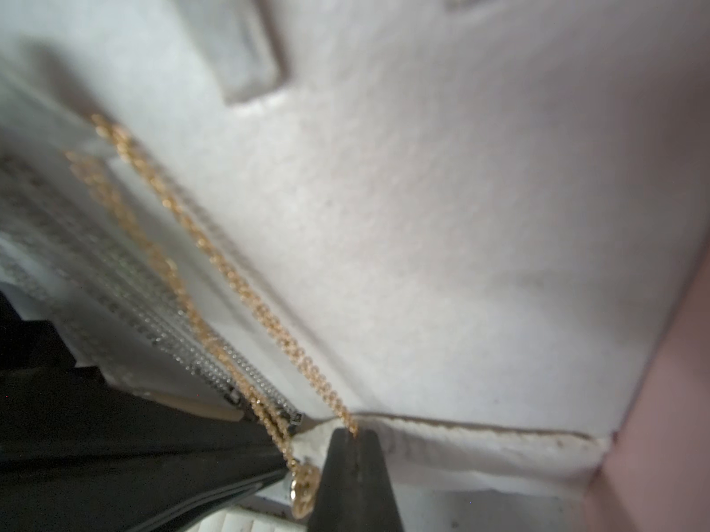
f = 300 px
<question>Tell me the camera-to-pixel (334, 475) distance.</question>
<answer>Roughly 7.2cm from the viewpoint.</answer>
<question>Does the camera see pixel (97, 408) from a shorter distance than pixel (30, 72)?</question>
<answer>no</answer>
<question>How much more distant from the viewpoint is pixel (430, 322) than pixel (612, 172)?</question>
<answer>Around 2.3cm deeper.</answer>
